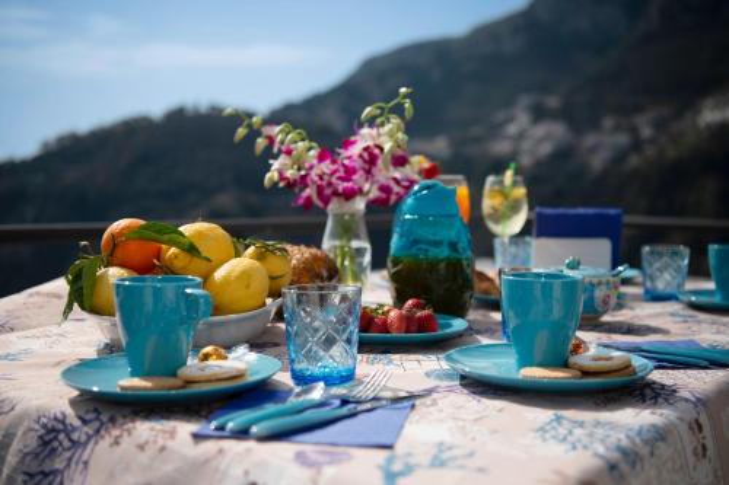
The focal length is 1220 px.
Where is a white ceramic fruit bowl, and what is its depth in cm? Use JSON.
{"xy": [207, 328], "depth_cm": 147.4}
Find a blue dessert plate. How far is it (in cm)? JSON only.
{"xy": [117, 370], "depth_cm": 129.5}
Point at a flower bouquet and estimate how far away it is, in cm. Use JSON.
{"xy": [344, 174], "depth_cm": 192.2}
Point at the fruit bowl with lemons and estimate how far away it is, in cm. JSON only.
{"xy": [184, 254], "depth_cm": 153.5}
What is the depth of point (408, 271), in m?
1.733
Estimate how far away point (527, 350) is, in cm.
130.6
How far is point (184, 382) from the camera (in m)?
1.216
